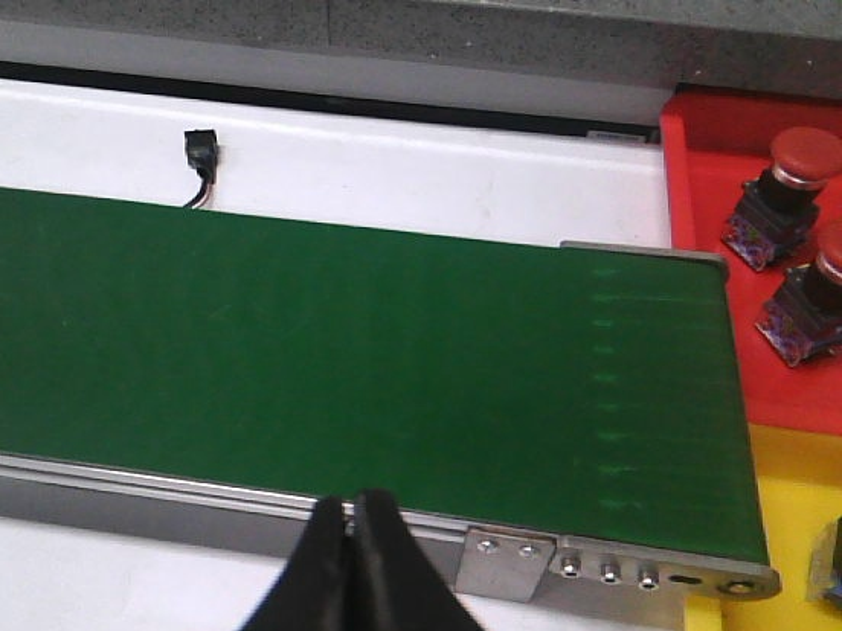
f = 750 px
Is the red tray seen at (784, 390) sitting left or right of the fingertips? Horizontally, the red tray seen at (784, 390) is offset from the gripper to the right.
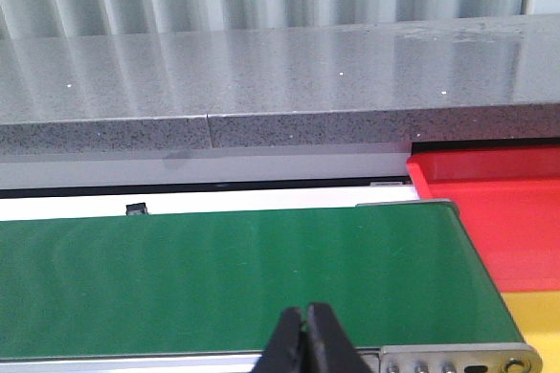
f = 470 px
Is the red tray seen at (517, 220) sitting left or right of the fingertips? Horizontally, the red tray seen at (517, 220) is offset from the gripper to the right.
